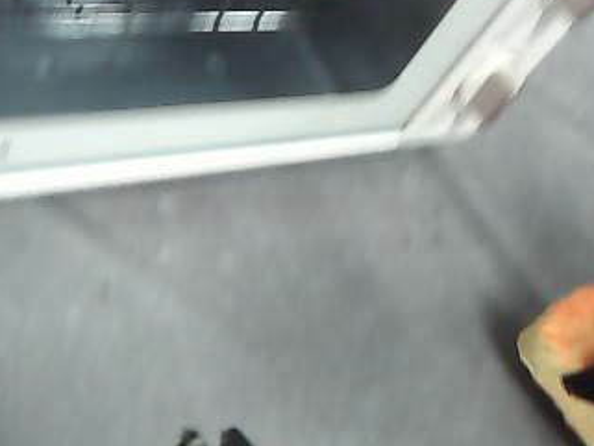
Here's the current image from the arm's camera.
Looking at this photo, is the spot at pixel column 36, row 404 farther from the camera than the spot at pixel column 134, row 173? no
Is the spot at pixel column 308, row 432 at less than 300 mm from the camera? no
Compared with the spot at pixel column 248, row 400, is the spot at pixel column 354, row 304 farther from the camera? yes
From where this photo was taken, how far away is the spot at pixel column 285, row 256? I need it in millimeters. 450 mm
